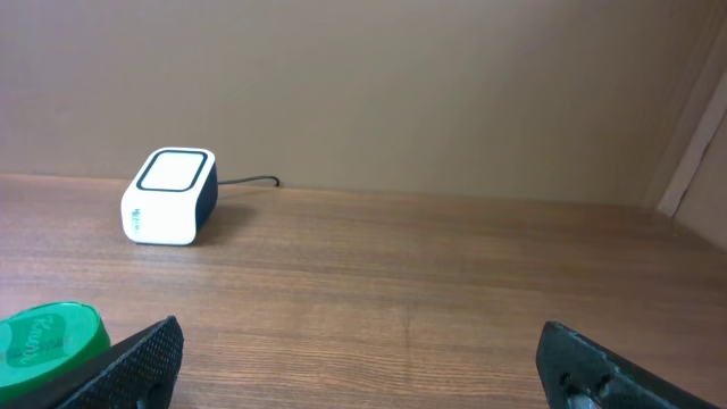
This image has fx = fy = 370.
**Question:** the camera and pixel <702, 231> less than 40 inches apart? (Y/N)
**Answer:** Y.

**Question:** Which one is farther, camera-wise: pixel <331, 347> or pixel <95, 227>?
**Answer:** Pixel <95, 227>.

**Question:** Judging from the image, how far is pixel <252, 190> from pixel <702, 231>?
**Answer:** Looks like 28 inches.

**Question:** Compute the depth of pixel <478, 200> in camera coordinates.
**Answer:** Roughly 25 inches.

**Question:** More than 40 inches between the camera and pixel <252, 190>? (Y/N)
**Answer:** N.

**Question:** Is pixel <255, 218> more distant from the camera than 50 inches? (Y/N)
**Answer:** N.

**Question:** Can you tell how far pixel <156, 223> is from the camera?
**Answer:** It's 17 inches away.

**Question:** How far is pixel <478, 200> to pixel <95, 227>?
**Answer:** About 23 inches apart.

